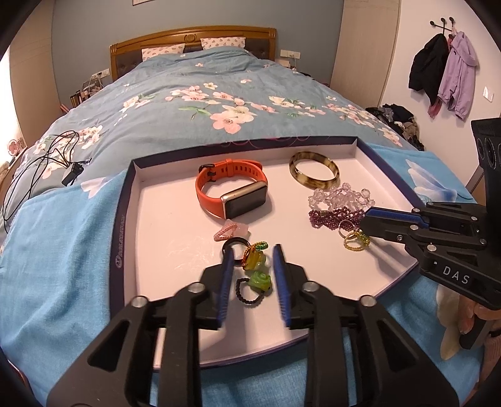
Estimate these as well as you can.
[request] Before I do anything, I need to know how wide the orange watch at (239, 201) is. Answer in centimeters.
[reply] 6.2 cm
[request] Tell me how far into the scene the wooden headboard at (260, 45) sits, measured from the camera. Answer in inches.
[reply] 60.6 in
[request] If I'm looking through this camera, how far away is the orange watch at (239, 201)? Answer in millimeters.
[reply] 156 mm
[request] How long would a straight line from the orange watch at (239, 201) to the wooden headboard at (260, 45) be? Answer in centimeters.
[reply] 214.5 cm
